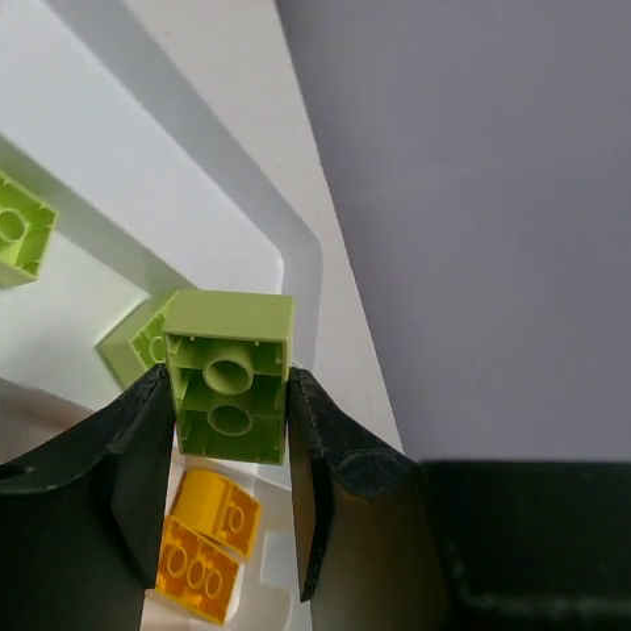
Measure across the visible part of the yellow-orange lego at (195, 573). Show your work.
Real size ~ 3.3 cm
Opposite edges: (179, 604), (212, 542)
Size in pixels = sqrt((212 - 179)**2 + (604 - 542)**2) = 70 px
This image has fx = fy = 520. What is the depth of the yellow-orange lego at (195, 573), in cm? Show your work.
Distance = focal length * real size / size in pixels = 520 * 3.3 / 70 = 24.5 cm
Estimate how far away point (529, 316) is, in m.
0.537
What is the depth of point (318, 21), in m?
0.511
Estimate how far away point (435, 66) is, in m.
0.482
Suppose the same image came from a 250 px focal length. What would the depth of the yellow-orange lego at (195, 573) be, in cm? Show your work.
Distance = focal length * real size / size in pixels = 250 * 3.3 / 70 = 11.8 cm
